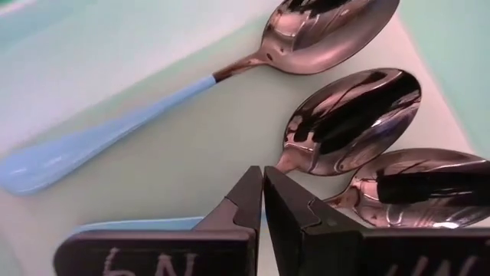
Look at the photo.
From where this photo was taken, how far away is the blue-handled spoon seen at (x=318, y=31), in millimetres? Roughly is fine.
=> About 114 mm from the camera.
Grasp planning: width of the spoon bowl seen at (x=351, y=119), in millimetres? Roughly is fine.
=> Probably around 41 mm.
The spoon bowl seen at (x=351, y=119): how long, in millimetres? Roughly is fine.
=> Maybe 72 mm.
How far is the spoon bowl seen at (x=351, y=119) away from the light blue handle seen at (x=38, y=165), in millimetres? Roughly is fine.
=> About 146 mm apart.
